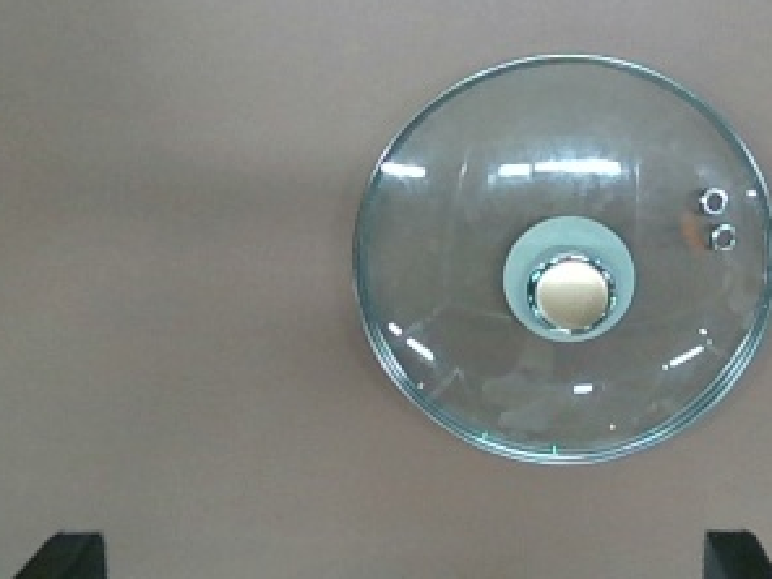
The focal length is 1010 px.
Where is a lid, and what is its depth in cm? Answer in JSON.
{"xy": [564, 233], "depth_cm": 56.4}
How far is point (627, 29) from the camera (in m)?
0.54
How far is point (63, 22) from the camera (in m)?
0.55
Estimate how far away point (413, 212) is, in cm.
57.0
